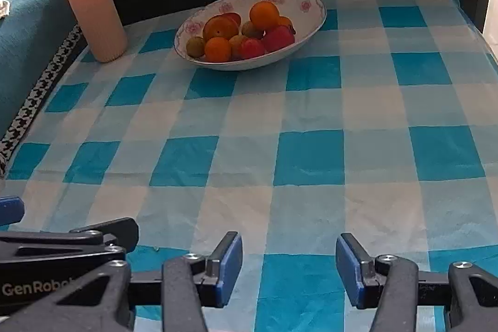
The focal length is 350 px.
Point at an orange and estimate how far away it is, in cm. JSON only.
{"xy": [264, 13], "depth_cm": 35.2}
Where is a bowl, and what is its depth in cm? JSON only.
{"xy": [305, 9], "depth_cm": 41.1}
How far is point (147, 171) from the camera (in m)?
0.299
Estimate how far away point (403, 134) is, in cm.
28.3
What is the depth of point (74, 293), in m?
0.068
